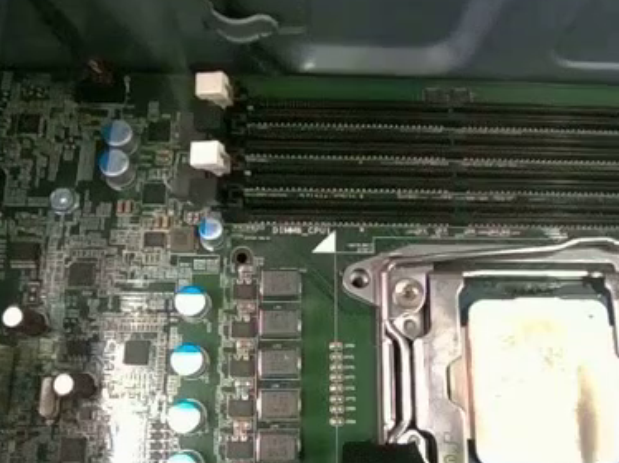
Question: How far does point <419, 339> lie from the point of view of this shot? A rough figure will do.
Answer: 17 cm.

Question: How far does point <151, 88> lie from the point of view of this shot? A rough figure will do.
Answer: 20 cm.

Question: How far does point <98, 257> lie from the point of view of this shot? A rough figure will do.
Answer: 18 cm.

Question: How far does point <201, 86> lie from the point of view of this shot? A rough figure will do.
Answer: 18 cm.

